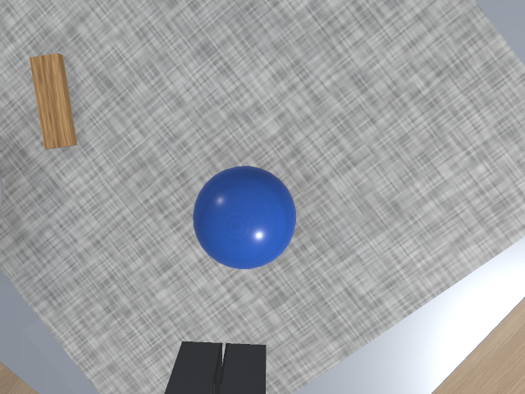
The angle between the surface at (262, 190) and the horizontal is 49 deg.
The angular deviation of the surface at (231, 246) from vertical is 67 deg.
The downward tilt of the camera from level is 81 deg.
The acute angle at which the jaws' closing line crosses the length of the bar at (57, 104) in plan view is 81 deg.
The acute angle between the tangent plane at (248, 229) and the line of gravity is 80 deg.
